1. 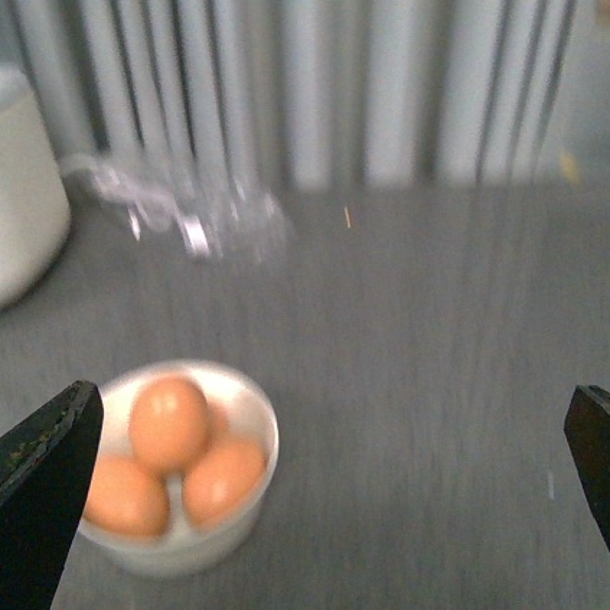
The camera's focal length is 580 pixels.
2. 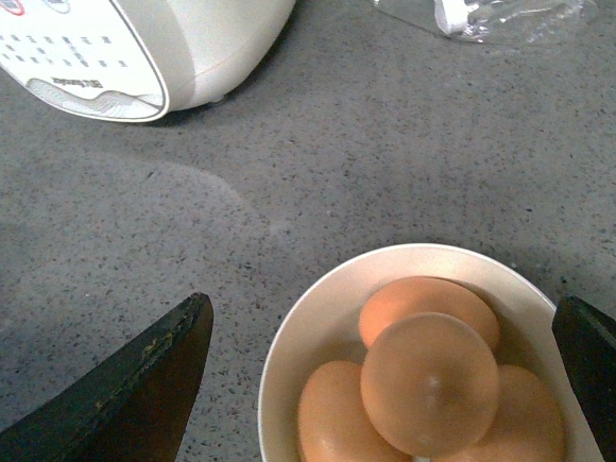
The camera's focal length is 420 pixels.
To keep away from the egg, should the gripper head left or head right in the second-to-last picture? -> right
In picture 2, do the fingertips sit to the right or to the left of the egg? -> left
